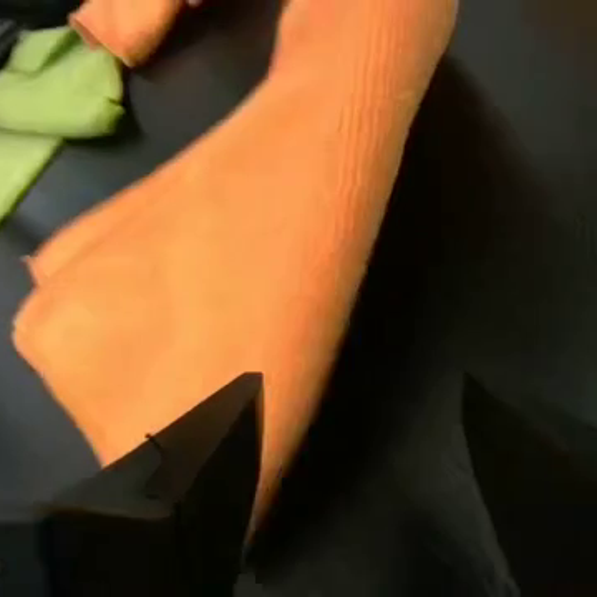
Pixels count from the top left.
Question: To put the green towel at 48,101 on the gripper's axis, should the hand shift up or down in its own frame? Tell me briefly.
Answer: The gripper should go up.

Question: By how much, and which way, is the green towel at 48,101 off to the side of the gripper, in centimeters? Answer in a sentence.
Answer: The side-to-side move that centers the gripper on the green towel at 48,101 is 19.5 centimeters left.

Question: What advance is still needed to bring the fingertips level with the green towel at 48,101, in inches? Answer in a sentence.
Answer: In the gripper's forward direction, the gap from the tips to the green towel at 48,101 measures 11.9 inches.

